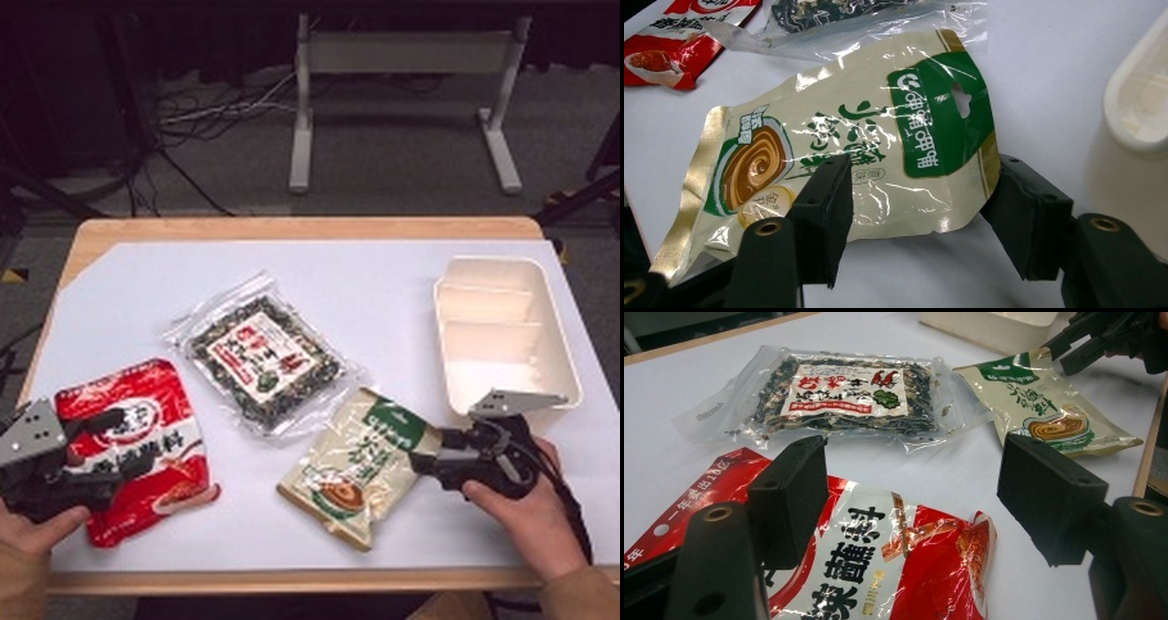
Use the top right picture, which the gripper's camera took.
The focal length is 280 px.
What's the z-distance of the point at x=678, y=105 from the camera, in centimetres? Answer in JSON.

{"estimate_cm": 23.9}

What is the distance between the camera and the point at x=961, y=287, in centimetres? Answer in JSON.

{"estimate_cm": 10.9}

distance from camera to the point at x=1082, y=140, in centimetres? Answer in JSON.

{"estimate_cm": 12.5}

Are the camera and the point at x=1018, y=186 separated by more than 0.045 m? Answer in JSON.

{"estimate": true}

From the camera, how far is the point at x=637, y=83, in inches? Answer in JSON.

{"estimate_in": 10.6}

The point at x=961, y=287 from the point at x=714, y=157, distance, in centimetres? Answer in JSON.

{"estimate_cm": 16.3}

